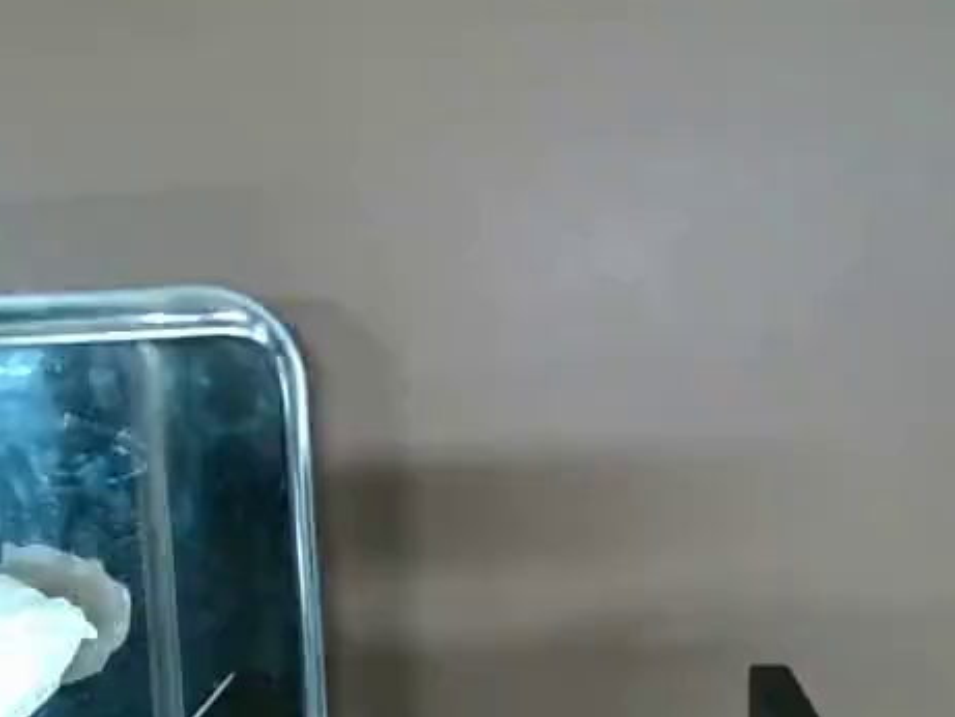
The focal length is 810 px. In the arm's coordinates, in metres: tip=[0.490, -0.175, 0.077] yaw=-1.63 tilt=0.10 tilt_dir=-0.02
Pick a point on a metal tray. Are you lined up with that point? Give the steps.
Metal tray: at (21, 452)
Where the gripper would land: (536, 577)
Error right in the picture ~ -0.145 m
Error up in the picture ~ 0.036 m
Picture right, in the arm's axes = (cos(yaw), sin(yaw)) = (cos(-1.63), sin(-1.63)) = (-0.059, -0.998)
Picture up, in the arm's axes = (-sin(yaw), cos(yaw)) = (0.998, -0.059)
Move = error right * picture right + error up * picture up = -0.145 * (-0.059, -0.998) + 0.036 * (0.998, -0.059) = (0.044, 0.143) m
Target = tip + move = (0.490, -0.175) + (0.044, 0.143) = (0.534, -0.032) m
Length of the move = sqrt(0.044**2 + 0.143**2) = 0.150 m
Lined up (within 0.02 m)? 0.150 >= 0.02, so no
